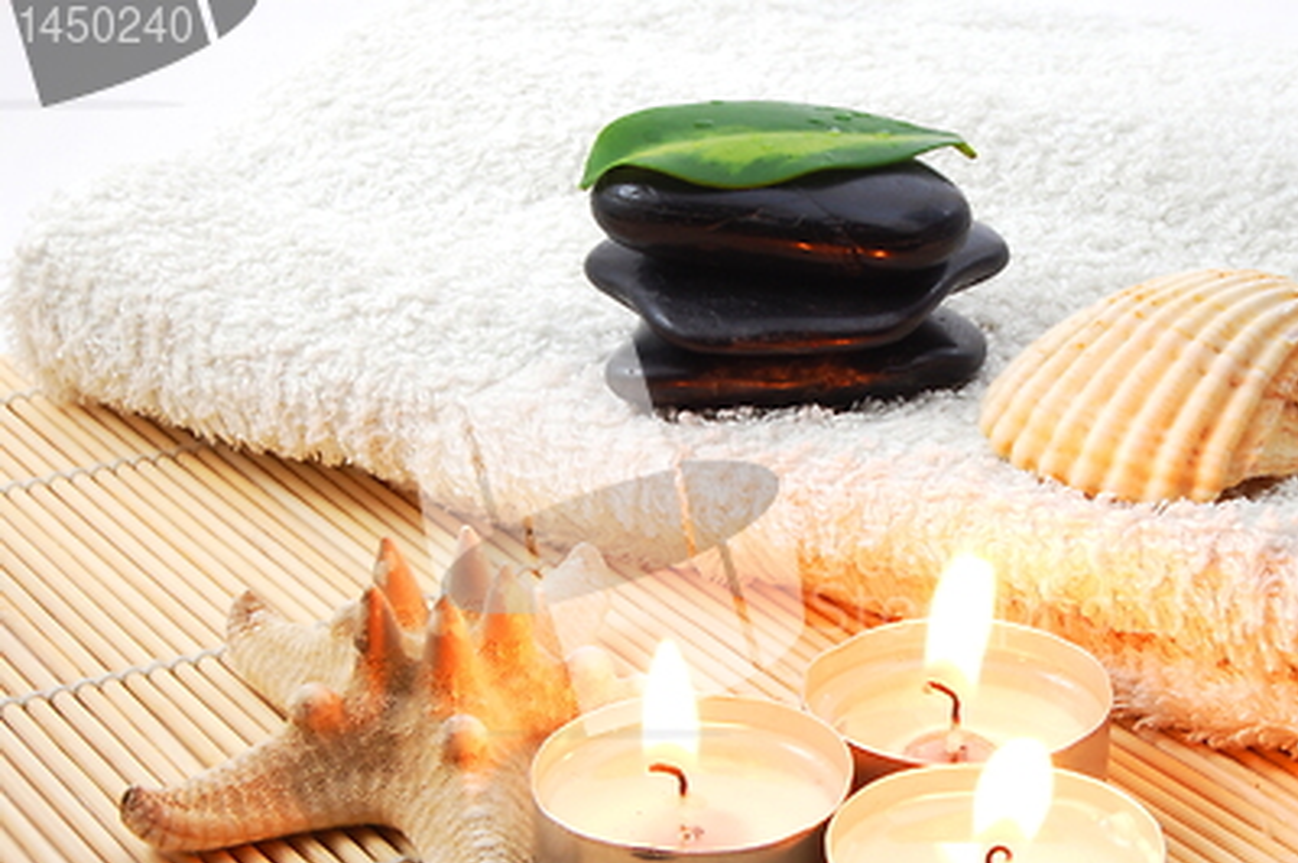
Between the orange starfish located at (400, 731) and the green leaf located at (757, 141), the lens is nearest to the orange starfish.
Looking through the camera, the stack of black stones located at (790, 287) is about 395 millimetres away.
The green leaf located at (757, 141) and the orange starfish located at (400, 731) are 113 millimetres apart.
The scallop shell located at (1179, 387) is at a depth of 368 millimetres.
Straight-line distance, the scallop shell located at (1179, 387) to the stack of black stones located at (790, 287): 63 millimetres.
